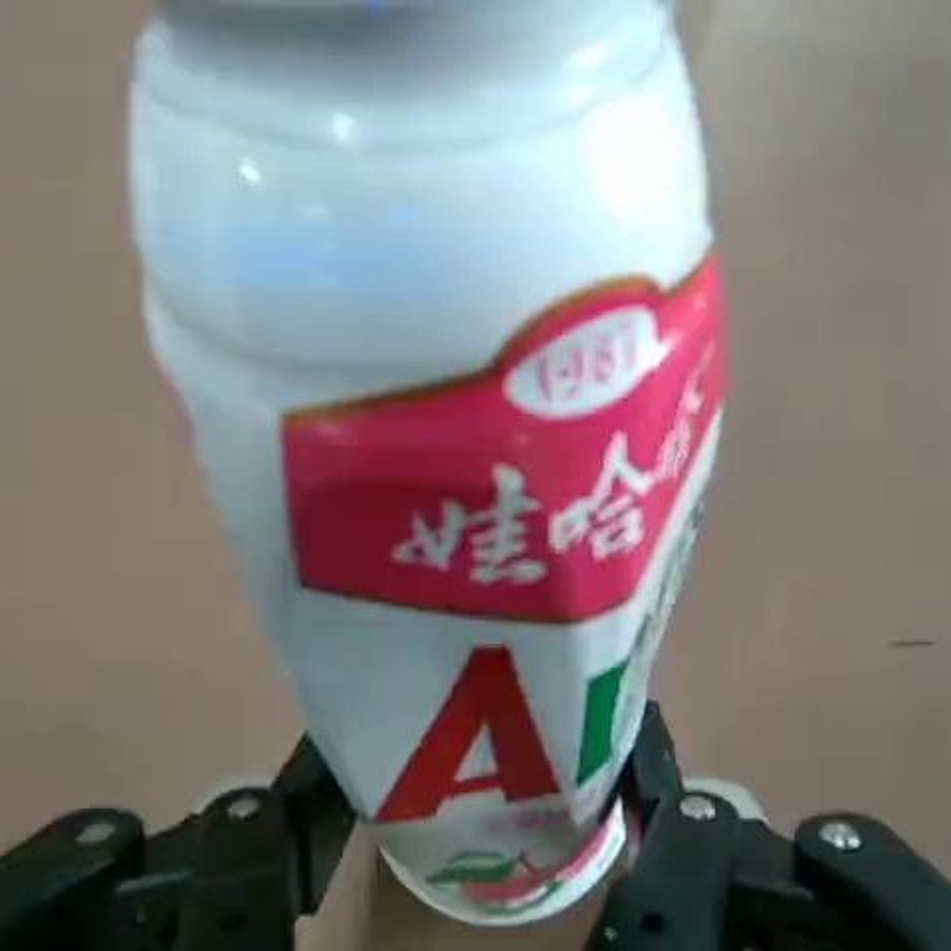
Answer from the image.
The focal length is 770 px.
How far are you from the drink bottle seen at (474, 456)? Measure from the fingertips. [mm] 110 mm
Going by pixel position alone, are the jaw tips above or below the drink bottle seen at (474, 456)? below
